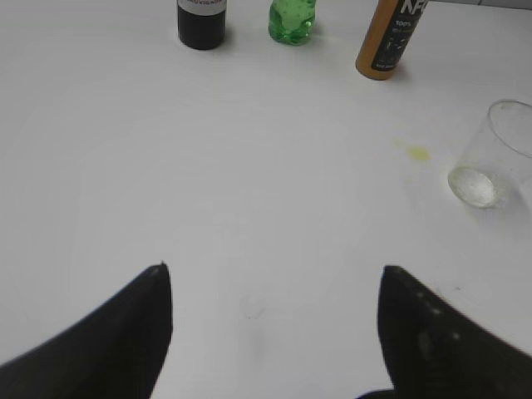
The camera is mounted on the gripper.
Q: Assess: does a 24 cm forward motion of the gripper take the fingertips past the green soda bottle near (292,21)?
A. No B. Yes
A: A. No
Q: What direction should the gripper shift laterally to get farther from the wine bottle near (201,22)?
A. right B. left
A: A. right
Q: Along the image's horizontal axis, which side of the jaws does the green soda bottle near (292,21) fall on?
A. right B. left
A: A. right
Q: Horizontal direction for moving the wine bottle near (201,22) to the NFC bottle near (391,39)? (left/right)
A. right B. left
A: A. right
Q: Would the gripper's fingertips be short of the NFC bottle near (391,39) after a 19 cm push forward?
A. Yes B. No
A: A. Yes
Q: gripper goes 20 cm forward, fingertips past the wine bottle near (201,22)?
A. Yes B. No
A: B. No
